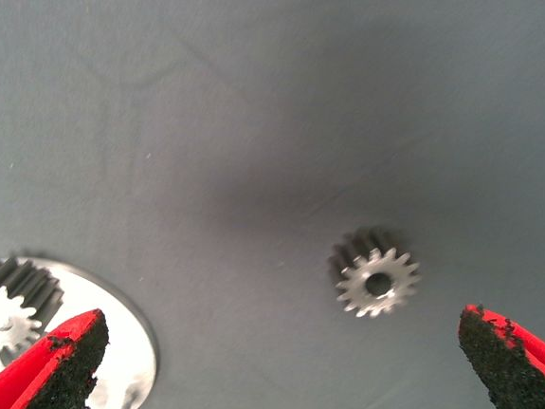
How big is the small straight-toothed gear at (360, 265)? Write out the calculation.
Real size ≈ 4.5 cm
Edges: (339, 244), (398, 304)
Size in pixels = √((398 - 339)² + (304 - 244)²) = 84 px
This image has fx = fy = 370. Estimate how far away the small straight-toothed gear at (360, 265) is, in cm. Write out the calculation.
Distance from the camera = focal length × real size / size in pixels = 370 × 4.5 / 84 = 19.8 cm
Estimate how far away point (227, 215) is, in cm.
19.7
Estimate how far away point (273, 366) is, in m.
0.24
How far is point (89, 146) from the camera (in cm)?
18.0
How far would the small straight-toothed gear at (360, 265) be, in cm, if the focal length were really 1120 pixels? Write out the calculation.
Distance from the camera = focal length × real size / size in pixels = 1120 × 4.5 / 84 = 60.0 cm
